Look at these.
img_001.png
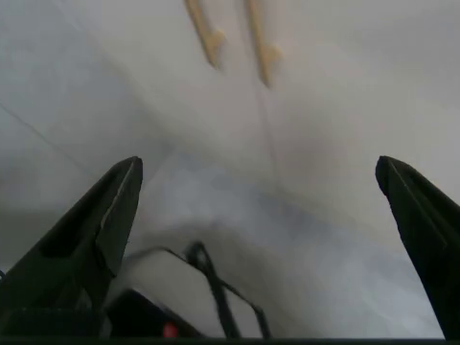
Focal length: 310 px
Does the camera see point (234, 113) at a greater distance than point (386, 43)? yes
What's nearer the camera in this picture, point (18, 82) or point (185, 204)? point (18, 82)
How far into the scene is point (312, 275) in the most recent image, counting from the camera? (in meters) roughly 0.785 meters
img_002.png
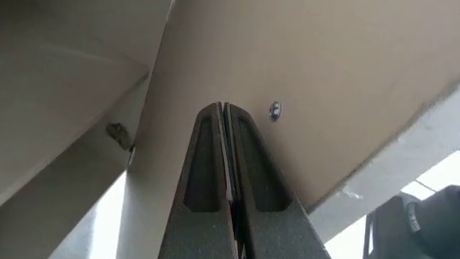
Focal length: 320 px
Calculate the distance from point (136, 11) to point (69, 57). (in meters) roughly 0.119 meters
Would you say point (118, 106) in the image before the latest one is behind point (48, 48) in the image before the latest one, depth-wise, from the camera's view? yes
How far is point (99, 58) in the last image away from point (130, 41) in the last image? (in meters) roughly 0.055 meters
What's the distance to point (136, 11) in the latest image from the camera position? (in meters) roughly 0.456 meters
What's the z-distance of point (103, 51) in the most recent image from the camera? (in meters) roughly 0.486 meters
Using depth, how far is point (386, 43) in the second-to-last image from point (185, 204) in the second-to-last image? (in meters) roughly 0.761 meters
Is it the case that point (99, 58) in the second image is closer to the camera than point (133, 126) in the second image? yes
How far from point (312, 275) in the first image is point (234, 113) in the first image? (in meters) roughly 0.458 meters
